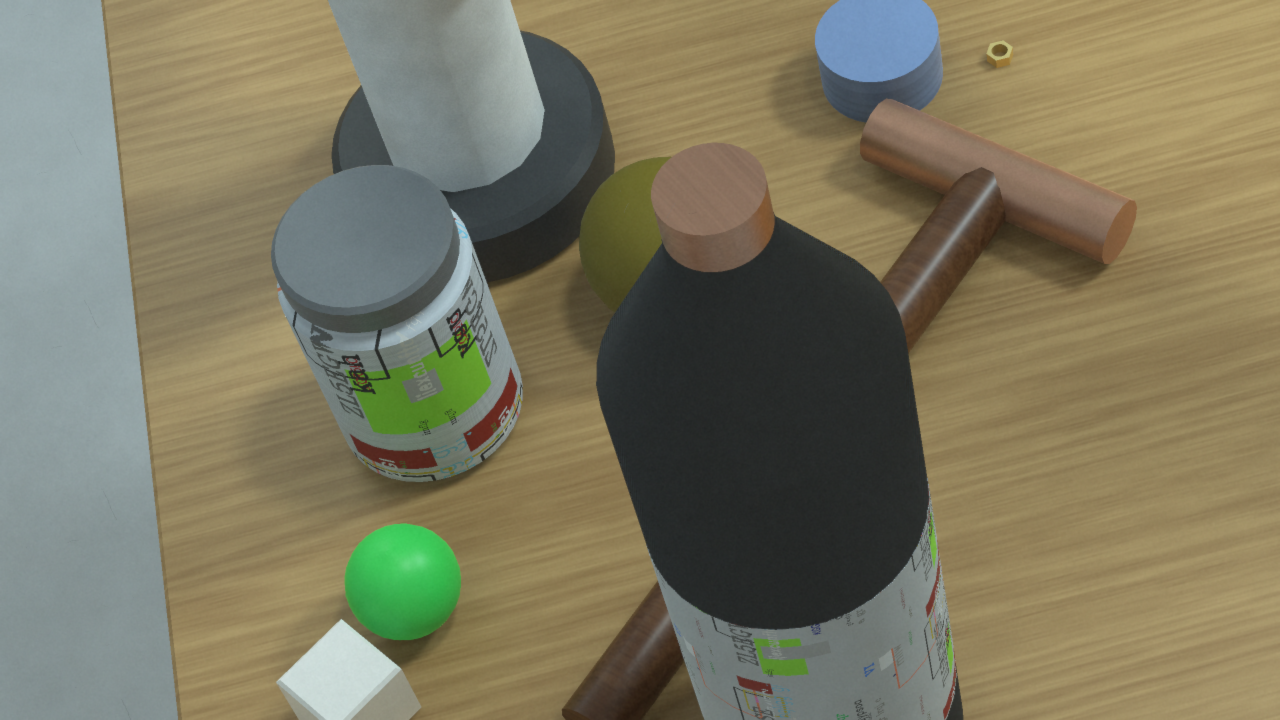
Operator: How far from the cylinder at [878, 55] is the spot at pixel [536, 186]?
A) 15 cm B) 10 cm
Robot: A
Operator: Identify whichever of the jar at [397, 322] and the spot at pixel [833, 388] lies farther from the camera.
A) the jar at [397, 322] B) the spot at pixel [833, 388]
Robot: A
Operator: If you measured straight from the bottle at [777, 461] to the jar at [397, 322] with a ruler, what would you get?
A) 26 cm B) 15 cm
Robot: A
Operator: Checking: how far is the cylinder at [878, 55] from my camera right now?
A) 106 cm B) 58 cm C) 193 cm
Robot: A
